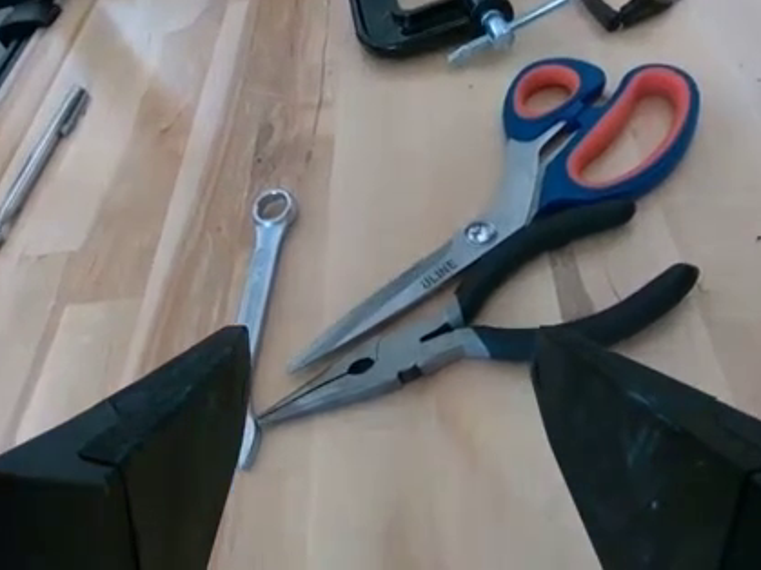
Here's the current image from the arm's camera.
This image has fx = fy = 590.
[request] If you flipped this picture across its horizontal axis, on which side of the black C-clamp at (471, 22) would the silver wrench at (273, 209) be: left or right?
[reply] left
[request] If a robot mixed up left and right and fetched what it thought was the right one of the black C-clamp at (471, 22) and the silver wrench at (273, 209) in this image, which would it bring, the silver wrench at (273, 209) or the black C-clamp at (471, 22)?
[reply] the silver wrench
